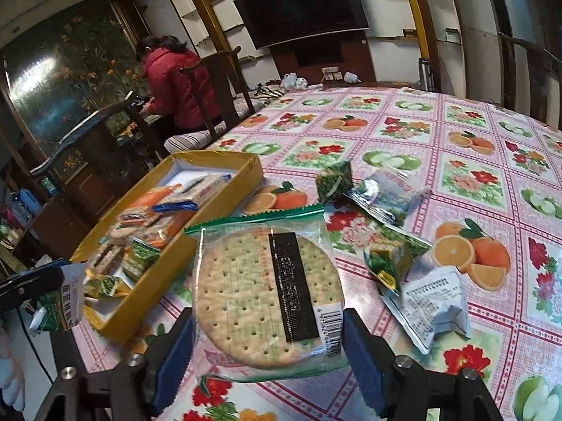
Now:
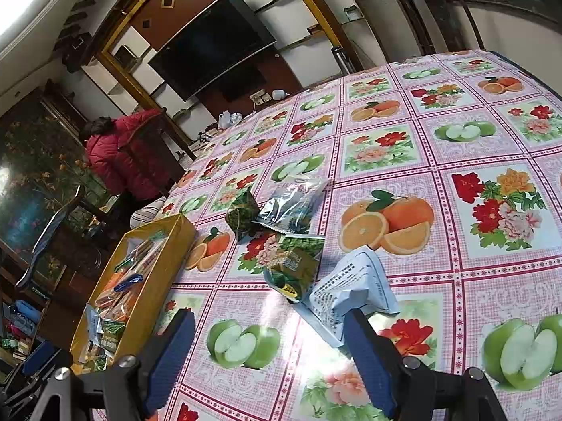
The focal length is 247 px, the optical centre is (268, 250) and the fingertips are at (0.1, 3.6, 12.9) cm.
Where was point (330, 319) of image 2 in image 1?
[426, 325]
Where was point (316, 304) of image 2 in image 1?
[408, 305]
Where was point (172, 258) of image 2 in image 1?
[232, 197]
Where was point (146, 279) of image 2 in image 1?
[201, 209]
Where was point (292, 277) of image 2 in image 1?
[394, 269]
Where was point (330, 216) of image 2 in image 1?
[425, 223]
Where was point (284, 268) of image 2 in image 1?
[391, 257]
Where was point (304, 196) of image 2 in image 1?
[404, 193]
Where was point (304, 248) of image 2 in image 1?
[412, 246]
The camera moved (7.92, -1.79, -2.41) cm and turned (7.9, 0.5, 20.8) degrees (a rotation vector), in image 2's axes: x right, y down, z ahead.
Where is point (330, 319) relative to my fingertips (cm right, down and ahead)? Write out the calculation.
Same point in image 1: (426, 325)
Lens distortion: too large to triangulate
Estimated depth ≈ 15.7 cm
Right of the camera ≈ 4.1 cm
Down from the camera ≈ 4.6 cm
From the fingertips = (right, down, depth) - fingertips = (4.1, 4.6, 15.7) - (0.1, 3.6, 12.9) = (4.0, 1.0, 2.8) cm
Between the fingers? no
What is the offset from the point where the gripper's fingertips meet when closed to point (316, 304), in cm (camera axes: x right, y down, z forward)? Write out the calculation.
Same point in image 1: (408, 305)
Lens distortion: too large to triangulate
Estimated depth ≈ 18.0 cm
Right of the camera ≈ 3.7 cm
Down from the camera ≈ 4.1 cm
From the fingertips = (right, down, depth) - fingertips = (3.7, 4.1, 18.0) - (0.1, 3.6, 12.9) = (3.6, 0.5, 5.1) cm
Between the fingers? no
